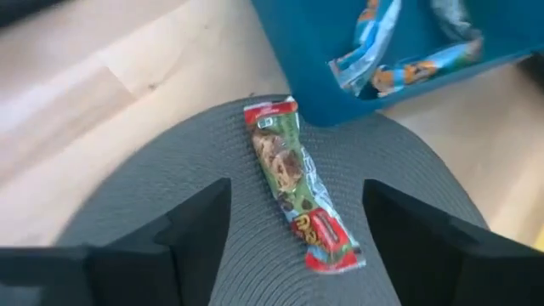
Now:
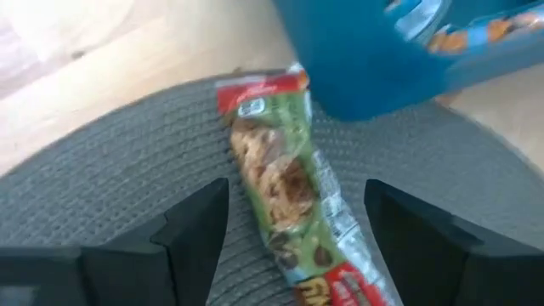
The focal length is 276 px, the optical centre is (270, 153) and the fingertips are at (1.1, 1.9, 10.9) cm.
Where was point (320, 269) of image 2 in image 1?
[305, 210]
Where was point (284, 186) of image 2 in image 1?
[285, 167]
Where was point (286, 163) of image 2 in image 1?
[286, 154]
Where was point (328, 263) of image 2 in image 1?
[310, 208]
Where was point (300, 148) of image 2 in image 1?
[293, 146]
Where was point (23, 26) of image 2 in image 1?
[116, 69]
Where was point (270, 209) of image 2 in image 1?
[278, 179]
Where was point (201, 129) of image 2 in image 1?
[231, 133]
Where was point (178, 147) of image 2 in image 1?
[218, 145]
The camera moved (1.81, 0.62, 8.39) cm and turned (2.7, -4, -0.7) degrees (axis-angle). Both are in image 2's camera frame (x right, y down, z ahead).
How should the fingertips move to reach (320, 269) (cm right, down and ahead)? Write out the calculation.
Same point in image 1: (305, 210)
Lens distortion: small
With the camera's turn undone = (305, 210) rotated by (-2.7, 4, 0.7) degrees = (324, 225)
Parallax in y = 225 - 269 = -44 px
Pixels from centre = 225 - 153 = 72 px
Depth = (focal length × move down - pixels from centre × move ahead) / parallax = (276 × 0.62 - 72 × 8.39) / (-44) = (171.12 - 604.08) / (-44) = -432.96 / (-44) = 9.8 cm
Right of the camera = (x - centre x) × depth / focal length = (320 - 270) × 9.8 / 276 = 1.8 cm
Down from the camera = (y - centre y) × depth / focal length = (269 - 153) × 9.8 / 276 = 4.1 cm
Offset = (right, down, depth) - fingertips = (1.8, 4.1, 9.8) - (1.1, 1.9, 10.9) = (0.7, 2.2, -1.1) cm
Would the fingertips close on that exact spot? maybe
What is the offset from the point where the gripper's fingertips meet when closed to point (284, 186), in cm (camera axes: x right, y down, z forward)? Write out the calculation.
Same point in image 1: (285, 167)
Lens distortion: small
With the camera's turn undone = (285, 167) rotated by (-2.7, 4, 0.7) degrees = (304, 181)
Parallax in x = 304 - 284 = 20 px
Pixels from centre = 304 - 270 = 34 px
Depth = (focal length × move right - pixels from centre × move ahead) / parallax = (276 × 1.81 - 34 × 8.39) / 20 = (499.56 - 285.26) / 20 = 214.3 / 20 = 10.7 cm
Right of the camera = (x - centre x) × depth / focal length = (284 - 270) × 10.7 / 276 = 0.5 cm
Down from the camera = (y - centre y) × depth / focal length = (186 - 153) × 10.7 / 276 = 1.3 cm
Offset = (right, down, depth) - fingertips = (0.5, 1.3, 10.7) - (1.1, 1.9, 10.9) = (-0.6, -0.6, -0.2) cm
Would the fingertips close on that exact spot? yes
